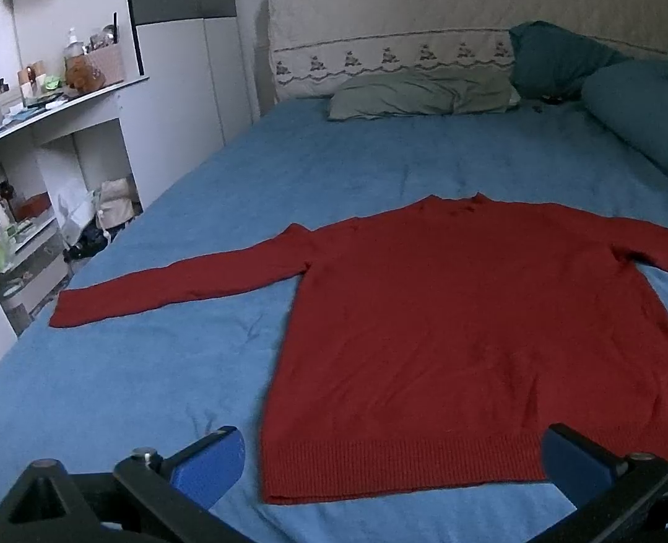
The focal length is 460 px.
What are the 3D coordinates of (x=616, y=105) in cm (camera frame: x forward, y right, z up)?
(101.8, 74.0, 47.7)

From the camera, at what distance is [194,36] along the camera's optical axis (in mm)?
1502

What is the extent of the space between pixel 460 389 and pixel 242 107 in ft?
6.04

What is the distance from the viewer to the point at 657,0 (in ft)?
4.60

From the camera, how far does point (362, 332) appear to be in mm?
477

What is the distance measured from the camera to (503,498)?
0.29 metres

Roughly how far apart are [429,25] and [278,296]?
63.46 inches

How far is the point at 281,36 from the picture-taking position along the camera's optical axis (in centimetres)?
186.6

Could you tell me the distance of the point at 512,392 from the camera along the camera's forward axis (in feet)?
1.20

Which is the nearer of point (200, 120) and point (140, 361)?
point (140, 361)

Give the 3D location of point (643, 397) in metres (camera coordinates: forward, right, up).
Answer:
(0.327, 0.271, -0.107)

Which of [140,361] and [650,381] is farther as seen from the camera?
[140,361]

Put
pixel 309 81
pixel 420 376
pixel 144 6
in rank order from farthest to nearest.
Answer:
pixel 309 81, pixel 144 6, pixel 420 376

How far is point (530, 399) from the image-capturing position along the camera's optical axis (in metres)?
0.35

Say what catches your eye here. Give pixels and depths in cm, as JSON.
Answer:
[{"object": "red sweater", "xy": [460, 329], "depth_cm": 45.0}, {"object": "blue bed sheet", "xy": [163, 243], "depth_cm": 79.8}]

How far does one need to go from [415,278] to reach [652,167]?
71.9 centimetres

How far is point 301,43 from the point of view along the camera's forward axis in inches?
73.06

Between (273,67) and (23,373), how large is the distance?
1.75m
